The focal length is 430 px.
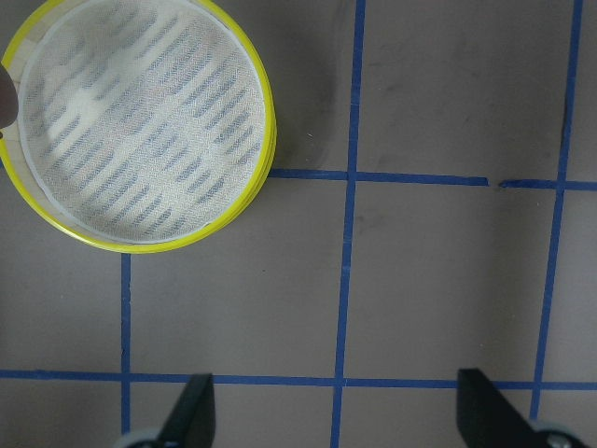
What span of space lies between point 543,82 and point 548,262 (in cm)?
20.0

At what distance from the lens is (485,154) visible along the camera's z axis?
1.552 feet

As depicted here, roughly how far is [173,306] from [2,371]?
211mm

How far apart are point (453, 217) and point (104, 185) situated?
0.36 meters

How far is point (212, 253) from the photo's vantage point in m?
0.48

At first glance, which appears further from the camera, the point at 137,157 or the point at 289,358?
the point at 289,358

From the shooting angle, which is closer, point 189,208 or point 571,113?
point 189,208

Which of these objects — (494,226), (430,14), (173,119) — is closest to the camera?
(173,119)

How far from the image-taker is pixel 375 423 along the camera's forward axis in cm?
50.9

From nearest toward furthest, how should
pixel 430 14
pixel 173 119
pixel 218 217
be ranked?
pixel 218 217, pixel 173 119, pixel 430 14

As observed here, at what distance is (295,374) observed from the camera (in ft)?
1.63

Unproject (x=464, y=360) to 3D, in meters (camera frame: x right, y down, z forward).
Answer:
(0.187, 0.163, 0.503)

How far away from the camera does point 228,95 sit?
0.37m

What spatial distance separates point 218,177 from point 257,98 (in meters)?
0.08

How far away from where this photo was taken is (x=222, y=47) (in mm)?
364

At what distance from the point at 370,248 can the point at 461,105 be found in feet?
0.60

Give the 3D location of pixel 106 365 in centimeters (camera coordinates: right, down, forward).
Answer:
(-22.4, 16.4, 48.9)

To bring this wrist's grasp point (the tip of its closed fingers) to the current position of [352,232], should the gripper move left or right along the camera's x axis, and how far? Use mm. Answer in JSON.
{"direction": "right", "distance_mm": 42}

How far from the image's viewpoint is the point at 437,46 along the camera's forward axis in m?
0.46

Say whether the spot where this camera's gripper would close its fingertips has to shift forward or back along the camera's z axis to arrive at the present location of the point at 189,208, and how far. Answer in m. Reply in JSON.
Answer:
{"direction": "forward", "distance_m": 0.223}

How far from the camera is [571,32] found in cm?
46.0

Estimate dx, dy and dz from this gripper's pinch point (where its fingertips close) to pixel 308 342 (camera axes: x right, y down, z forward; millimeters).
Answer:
(-6, 78, 334)

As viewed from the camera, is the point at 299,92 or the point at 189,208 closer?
the point at 189,208

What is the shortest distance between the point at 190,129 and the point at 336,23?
19.8 cm

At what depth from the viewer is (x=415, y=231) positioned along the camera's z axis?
1.579ft

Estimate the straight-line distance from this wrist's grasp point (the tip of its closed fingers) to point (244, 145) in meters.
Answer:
0.26

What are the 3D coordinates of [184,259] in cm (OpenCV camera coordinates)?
(-13.3, 4.2, 47.7)
